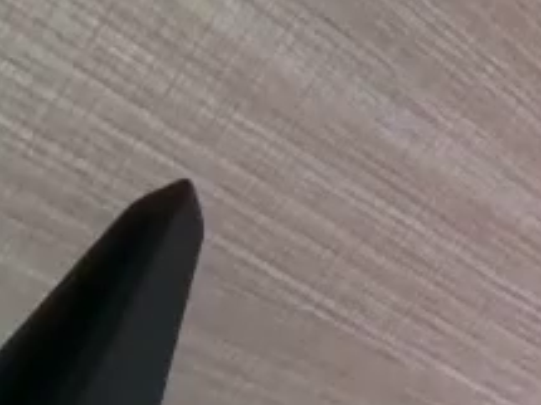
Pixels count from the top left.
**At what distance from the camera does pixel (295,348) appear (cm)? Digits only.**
27.9

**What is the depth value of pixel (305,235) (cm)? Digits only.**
26.6

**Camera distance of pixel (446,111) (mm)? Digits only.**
255

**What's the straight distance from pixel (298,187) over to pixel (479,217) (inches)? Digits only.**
2.4

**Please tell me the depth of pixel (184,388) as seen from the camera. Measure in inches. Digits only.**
11.0

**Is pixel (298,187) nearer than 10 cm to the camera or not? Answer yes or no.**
no

